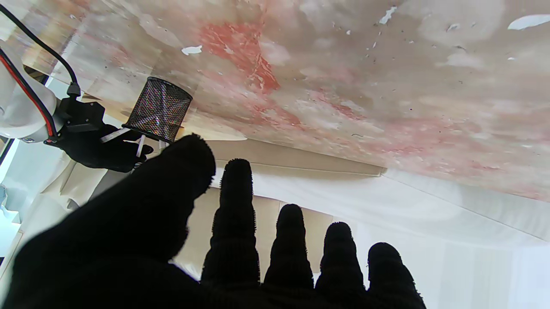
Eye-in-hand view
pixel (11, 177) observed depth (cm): 168.8
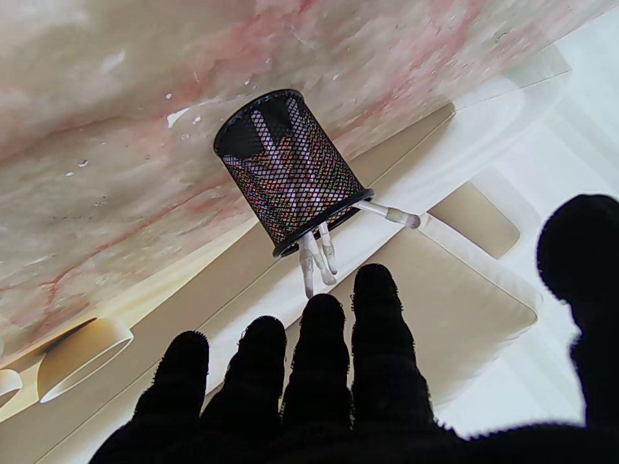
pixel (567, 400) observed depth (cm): 50.8
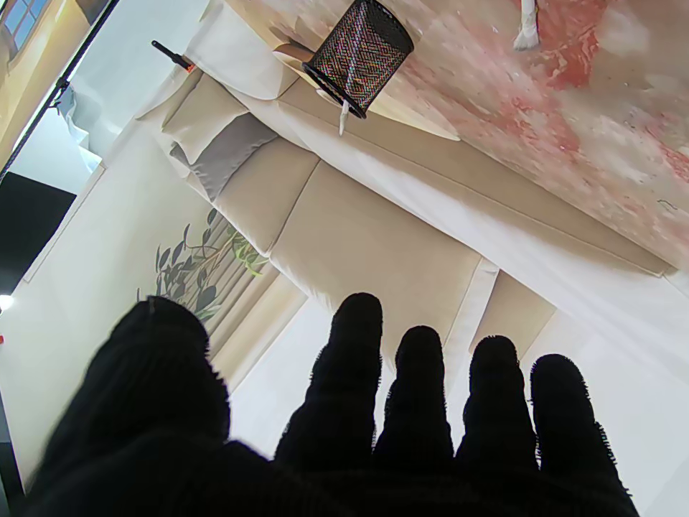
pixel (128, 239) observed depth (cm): 97.8
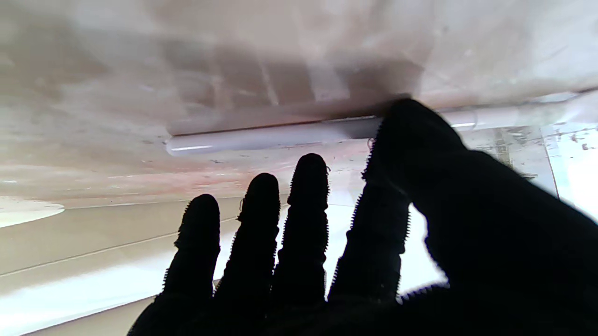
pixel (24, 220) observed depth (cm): 31.7
